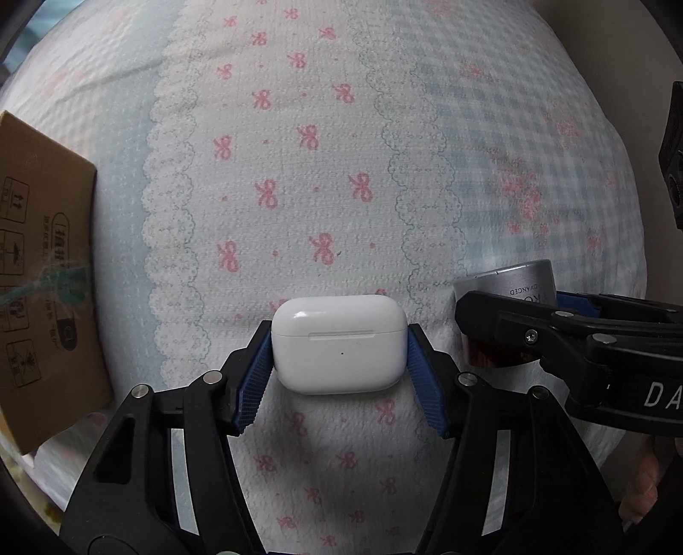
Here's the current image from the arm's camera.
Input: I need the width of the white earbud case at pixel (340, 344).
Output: 2.1 inches
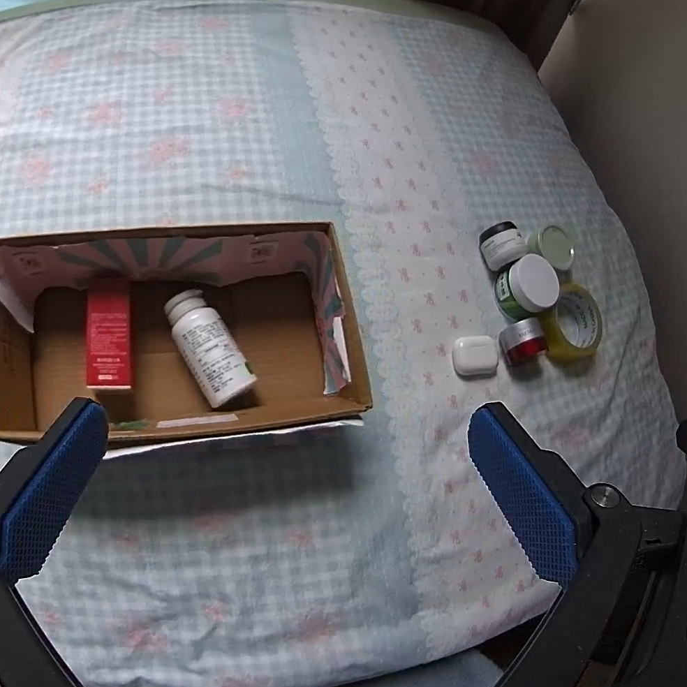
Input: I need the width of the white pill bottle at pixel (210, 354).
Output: 1.9 inches
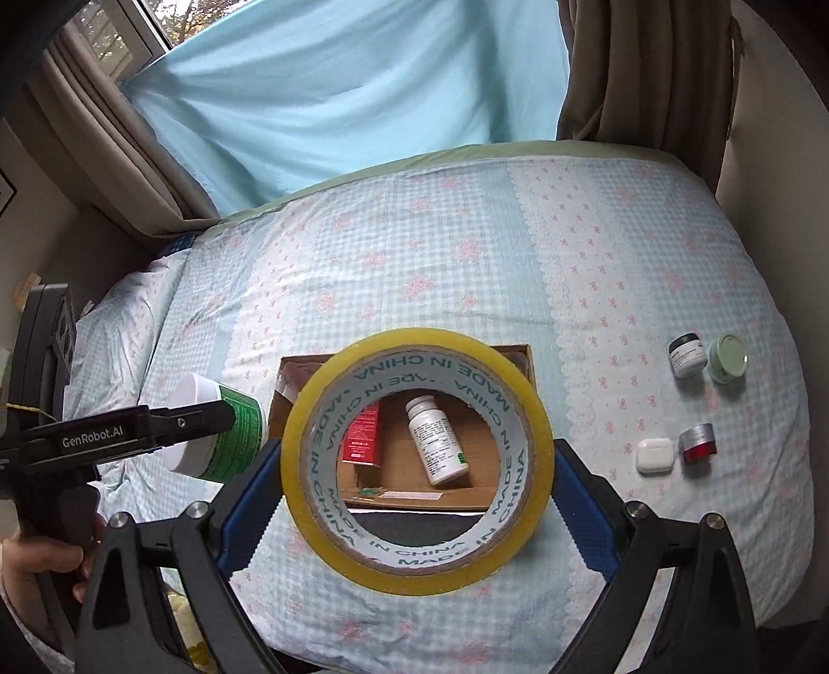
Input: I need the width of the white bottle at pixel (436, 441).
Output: 1.9 inches
